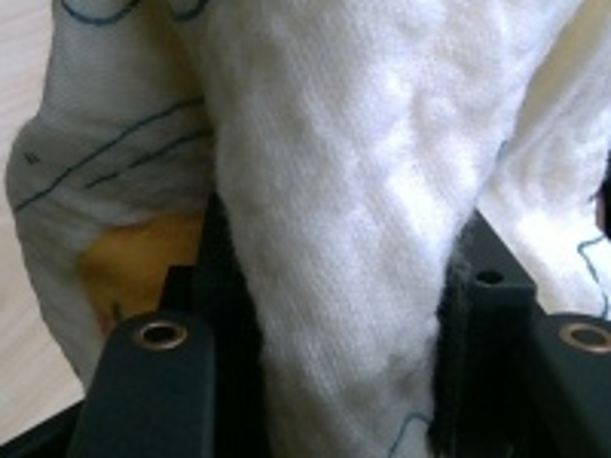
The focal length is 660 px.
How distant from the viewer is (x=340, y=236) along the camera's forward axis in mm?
73

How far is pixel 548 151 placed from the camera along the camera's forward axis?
100 mm

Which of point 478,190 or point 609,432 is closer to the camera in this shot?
point 609,432

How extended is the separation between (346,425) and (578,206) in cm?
5.8

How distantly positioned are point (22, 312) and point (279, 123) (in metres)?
0.254

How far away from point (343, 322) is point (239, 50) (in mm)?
32

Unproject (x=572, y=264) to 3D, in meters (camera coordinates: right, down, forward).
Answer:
(0.041, 0.005, 0.103)

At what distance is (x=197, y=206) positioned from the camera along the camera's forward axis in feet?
0.322

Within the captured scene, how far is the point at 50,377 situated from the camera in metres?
0.288

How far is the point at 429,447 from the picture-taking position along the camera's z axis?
0.085 metres

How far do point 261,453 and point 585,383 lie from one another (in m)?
0.039

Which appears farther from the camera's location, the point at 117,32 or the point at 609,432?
the point at 117,32

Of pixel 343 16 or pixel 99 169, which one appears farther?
pixel 99 169

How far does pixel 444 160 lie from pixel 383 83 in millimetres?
12

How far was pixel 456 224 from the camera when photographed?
0.080 meters

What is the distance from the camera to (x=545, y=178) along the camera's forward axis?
103 mm

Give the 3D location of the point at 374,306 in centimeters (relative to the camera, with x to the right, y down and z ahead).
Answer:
(0.8, 0.9, 7.5)

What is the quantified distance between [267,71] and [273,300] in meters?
0.025

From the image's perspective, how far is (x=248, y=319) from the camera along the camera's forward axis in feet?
0.255

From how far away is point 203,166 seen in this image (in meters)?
0.095

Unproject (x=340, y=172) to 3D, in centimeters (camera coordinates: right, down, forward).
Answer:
(0.4, -0.6, 7.2)
